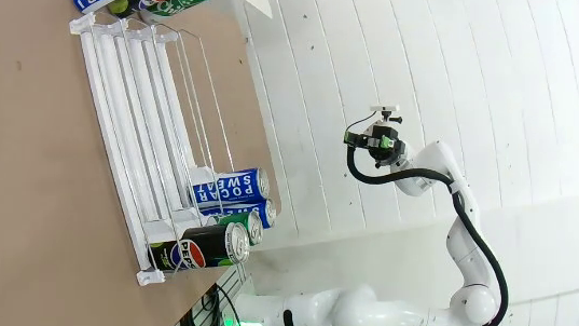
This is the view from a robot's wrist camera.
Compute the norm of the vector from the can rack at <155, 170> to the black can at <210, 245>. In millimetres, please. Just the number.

174

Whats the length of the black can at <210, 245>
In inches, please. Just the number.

5.3

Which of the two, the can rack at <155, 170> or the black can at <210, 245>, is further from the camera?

can rack

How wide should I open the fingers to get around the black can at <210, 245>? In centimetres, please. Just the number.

5.0

